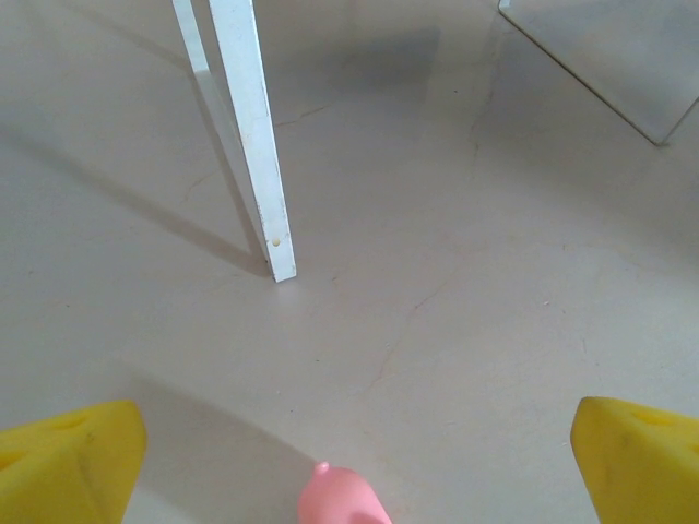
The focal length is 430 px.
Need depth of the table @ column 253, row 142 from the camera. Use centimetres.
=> 15.0
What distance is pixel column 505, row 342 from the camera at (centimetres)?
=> 21.0
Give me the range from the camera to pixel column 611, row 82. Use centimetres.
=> 34.1
